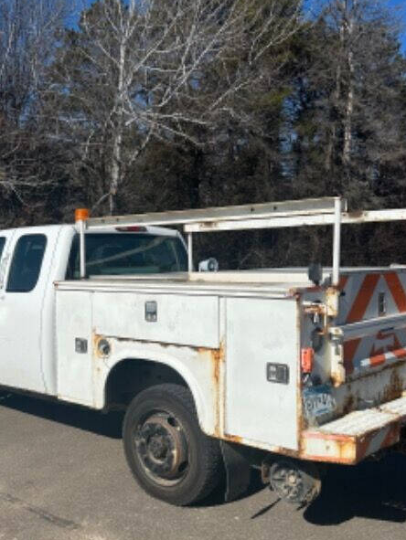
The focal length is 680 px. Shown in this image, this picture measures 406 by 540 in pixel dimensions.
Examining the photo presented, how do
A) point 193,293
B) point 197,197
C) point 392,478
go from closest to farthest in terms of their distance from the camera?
point 193,293, point 392,478, point 197,197

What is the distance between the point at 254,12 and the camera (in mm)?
22563

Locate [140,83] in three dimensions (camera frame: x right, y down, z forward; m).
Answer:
(-1.81, -5.36, 19.75)

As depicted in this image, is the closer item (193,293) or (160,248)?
(193,293)

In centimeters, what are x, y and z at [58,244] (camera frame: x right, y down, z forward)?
(-123, -22, 578)

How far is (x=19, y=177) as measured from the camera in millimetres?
19363

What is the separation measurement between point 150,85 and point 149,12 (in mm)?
2010

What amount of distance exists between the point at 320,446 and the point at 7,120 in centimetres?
1796

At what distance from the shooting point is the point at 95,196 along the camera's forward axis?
20.6 meters

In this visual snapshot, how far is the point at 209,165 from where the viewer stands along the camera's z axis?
23702mm

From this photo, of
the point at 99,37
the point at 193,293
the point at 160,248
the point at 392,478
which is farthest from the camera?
the point at 99,37

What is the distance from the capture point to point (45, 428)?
21.9 ft

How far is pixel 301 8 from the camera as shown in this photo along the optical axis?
1010 inches

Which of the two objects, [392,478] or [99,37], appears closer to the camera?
[392,478]

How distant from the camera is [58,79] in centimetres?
2083

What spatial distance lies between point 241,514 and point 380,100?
28260 mm

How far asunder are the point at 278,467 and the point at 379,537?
0.80 metres

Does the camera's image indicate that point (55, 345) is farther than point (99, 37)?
No

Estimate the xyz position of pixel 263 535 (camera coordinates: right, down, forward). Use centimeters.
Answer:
(38, 168, 427)

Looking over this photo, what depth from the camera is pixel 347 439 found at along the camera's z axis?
3.79m

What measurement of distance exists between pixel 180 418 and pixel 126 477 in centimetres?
108

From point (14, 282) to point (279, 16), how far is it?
72.4ft

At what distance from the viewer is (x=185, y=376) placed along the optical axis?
4.42m
